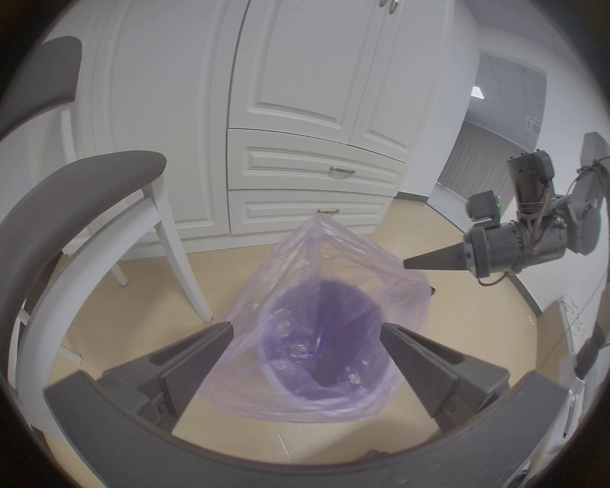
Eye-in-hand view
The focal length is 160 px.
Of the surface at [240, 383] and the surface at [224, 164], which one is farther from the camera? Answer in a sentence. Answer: Checking the surface at [224, 164] against the surface at [240, 383], the farther from the camera turns out to be the surface at [224, 164].
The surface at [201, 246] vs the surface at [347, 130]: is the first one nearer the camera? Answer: no
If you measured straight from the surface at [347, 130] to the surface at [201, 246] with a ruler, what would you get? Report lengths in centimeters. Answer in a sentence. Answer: The surface at [347, 130] and the surface at [201, 246] sit about 68.3 cm from each other.
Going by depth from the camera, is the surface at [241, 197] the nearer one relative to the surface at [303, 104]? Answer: no
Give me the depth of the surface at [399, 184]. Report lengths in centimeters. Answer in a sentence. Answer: Looking through the camera, the surface at [399, 184] is about 74.1 cm away.
